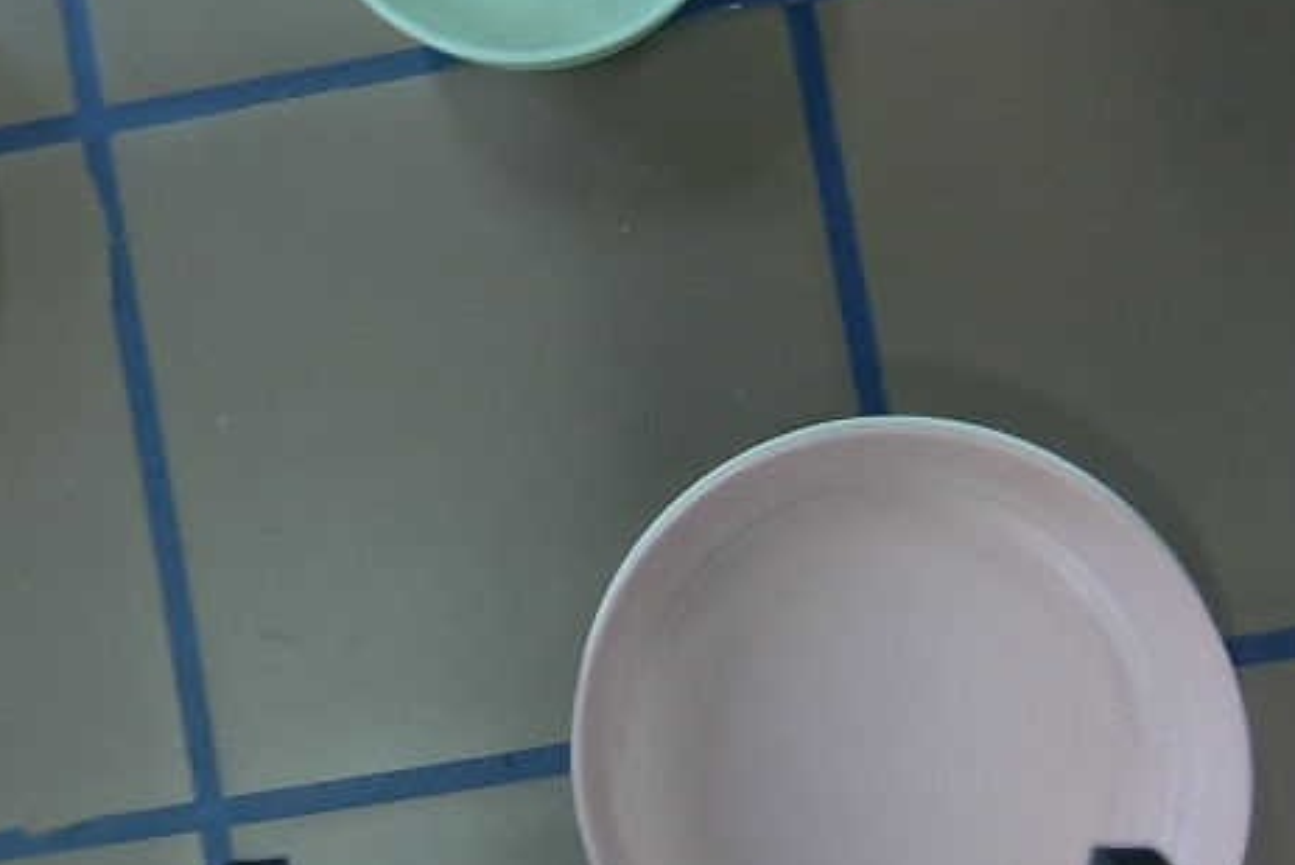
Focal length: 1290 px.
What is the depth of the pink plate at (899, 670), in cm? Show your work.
Physical size: about 20.4 cm
Edge pixels: (574, 750), (1246, 750)
Size in pixels = 1246 - 574 = 672 px
Depth = focal length * physical size / size in pixels = 1290 * 20.4 / 672 = 39.2 cm
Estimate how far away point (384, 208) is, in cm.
44.4
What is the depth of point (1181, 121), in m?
0.427
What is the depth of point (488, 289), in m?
0.441
